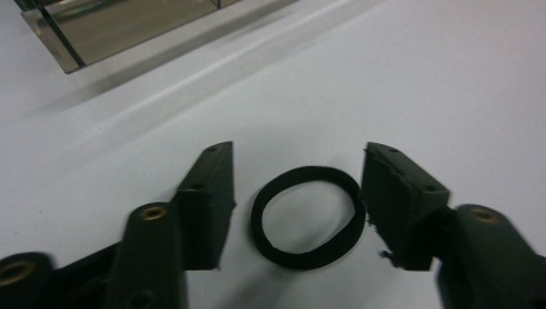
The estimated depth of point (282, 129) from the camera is 152 mm.
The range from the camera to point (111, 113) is 148 mm.
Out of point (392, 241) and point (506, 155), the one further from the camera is point (506, 155).
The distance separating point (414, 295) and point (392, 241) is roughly 59 mm.
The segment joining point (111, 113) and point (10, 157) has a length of 48 mm.
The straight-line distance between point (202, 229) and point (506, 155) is 173 mm.
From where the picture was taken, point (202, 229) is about 71 mm away.
